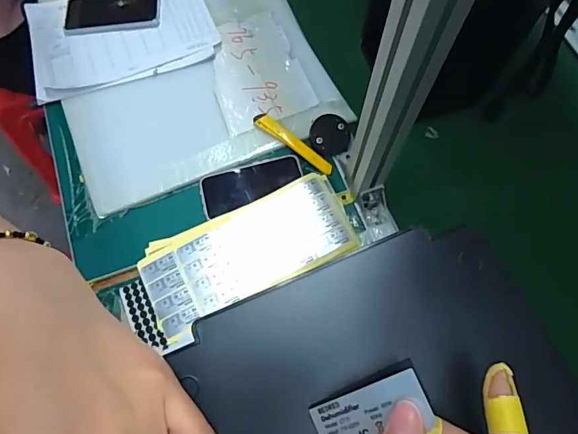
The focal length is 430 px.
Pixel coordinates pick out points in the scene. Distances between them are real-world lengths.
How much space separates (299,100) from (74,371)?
543mm

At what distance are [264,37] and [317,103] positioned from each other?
15.9cm

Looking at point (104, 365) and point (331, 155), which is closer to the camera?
point (104, 365)

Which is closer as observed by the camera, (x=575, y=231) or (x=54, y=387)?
(x=54, y=387)

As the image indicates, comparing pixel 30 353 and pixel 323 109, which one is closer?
pixel 30 353

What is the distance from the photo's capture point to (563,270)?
26.77 inches

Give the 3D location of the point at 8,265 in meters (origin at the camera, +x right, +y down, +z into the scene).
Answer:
(-0.148, 0.025, 0.223)

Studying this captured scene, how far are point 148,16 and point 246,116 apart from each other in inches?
10.37

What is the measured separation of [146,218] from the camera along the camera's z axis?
61.3 centimetres

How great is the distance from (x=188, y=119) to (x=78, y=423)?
552mm

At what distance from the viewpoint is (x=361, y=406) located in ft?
0.629

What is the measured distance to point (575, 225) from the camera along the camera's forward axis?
673mm

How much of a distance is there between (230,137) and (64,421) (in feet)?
1.710

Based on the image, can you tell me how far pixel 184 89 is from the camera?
0.680 meters

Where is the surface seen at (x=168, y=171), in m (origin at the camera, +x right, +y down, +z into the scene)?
(-0.180, -0.069, 0.633)

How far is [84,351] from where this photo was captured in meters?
0.194

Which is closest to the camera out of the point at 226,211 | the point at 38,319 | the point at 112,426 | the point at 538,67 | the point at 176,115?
the point at 112,426

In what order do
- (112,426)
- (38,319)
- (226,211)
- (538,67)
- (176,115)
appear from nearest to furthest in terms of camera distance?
(112,426)
(38,319)
(538,67)
(226,211)
(176,115)

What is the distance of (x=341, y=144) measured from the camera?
0.640 m

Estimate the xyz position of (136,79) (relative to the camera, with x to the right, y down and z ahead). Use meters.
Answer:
(-0.246, -0.222, 0.683)

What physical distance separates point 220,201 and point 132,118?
0.204 metres

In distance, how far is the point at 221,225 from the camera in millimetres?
596

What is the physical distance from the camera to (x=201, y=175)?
62.7 centimetres
